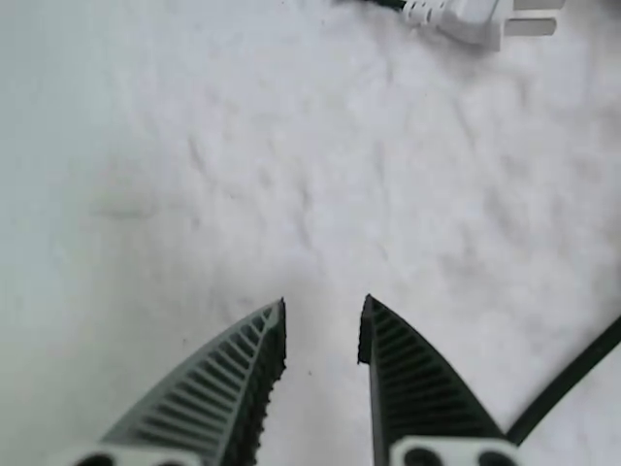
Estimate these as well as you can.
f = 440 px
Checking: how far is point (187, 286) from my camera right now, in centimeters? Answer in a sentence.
The camera sees point (187, 286) at a depth of 16.5 centimeters.
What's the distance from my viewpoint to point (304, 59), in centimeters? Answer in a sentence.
Relative to the camera, point (304, 59) sits at a depth of 15.8 centimeters.
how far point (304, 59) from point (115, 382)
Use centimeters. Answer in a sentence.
Taking depth into account, point (304, 59) and point (115, 382) are 14.0 centimeters apart.
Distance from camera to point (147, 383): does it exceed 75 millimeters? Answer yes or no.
Yes.
